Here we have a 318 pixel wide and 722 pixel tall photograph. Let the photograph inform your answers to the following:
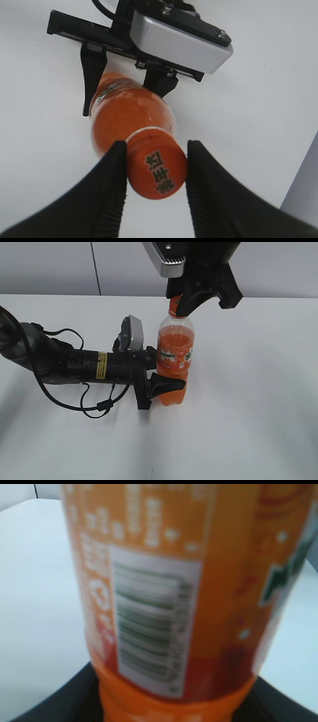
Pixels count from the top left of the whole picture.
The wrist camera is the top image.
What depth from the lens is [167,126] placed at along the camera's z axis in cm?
15.6

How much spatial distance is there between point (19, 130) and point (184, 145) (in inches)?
9.09

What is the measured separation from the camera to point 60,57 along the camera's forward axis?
1.026 ft

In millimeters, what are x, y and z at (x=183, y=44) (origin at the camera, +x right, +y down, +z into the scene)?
(16, -44, 165)

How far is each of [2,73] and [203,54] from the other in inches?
10.03

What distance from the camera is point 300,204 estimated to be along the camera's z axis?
53.0 cm

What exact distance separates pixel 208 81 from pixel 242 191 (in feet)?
1.015

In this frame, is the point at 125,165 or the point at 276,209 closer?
the point at 276,209

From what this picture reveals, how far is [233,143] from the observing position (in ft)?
1.336

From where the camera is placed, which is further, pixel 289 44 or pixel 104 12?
pixel 289 44

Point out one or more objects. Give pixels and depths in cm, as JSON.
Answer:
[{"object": "cap", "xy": [156, 169], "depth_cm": 11.3}]

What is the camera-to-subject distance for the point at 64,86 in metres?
0.320

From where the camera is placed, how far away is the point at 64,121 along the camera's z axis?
0.327m

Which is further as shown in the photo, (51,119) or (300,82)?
(300,82)

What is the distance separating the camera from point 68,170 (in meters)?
0.340

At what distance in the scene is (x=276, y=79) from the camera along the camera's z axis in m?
0.408

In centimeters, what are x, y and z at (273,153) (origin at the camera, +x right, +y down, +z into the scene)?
(20.0, 7.7, 43.4)

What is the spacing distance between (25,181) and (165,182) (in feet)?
0.937
